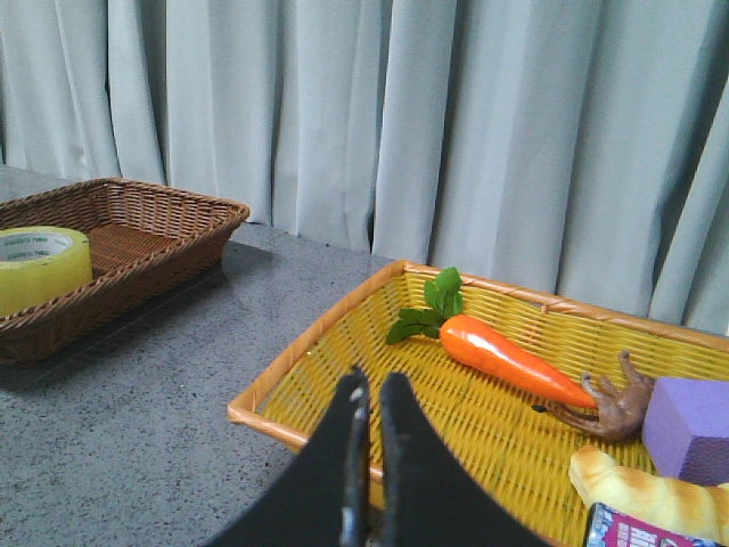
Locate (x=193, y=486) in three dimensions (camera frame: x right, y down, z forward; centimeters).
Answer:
(-11.6, 14.8, 37.1)

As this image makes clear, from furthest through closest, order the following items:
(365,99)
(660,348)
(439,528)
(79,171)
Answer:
(79,171) > (365,99) > (660,348) > (439,528)

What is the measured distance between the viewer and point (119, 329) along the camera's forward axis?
1.744 ft

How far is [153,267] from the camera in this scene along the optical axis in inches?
20.94

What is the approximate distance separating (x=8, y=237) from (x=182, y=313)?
187 millimetres

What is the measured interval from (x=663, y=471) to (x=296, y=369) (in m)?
0.266

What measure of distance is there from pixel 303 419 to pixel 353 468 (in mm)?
325

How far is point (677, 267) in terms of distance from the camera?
2.075 ft

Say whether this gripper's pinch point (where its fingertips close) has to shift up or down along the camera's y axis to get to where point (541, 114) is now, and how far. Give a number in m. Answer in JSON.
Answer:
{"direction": "up", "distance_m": 0.194}

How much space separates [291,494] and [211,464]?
1.146ft

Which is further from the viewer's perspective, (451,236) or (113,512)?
(451,236)

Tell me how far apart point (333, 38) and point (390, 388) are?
63.3cm

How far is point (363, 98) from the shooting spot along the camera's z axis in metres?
0.683

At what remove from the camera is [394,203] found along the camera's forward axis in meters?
0.721

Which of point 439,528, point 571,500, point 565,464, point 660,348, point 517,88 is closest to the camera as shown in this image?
point 439,528

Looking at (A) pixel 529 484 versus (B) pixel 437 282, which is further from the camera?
(B) pixel 437 282

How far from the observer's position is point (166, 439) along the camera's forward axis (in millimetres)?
407

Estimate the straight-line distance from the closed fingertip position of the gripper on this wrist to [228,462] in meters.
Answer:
0.312

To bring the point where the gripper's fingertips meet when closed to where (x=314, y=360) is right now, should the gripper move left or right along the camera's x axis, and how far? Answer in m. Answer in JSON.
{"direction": "left", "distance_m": 0.042}

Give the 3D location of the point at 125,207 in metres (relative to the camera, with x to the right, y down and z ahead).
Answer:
(-0.318, -0.070, 0.735)

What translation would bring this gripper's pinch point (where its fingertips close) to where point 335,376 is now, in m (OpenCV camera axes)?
(-0.027, 0.059, 0.322)

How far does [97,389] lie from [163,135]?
1.640 ft

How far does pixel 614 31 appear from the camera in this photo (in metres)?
0.583

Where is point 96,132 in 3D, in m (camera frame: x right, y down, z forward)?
(-0.419, -0.198, 0.864)

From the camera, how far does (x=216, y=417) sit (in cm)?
43.2

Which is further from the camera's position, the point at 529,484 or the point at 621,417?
the point at 621,417

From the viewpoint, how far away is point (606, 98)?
0.606 meters
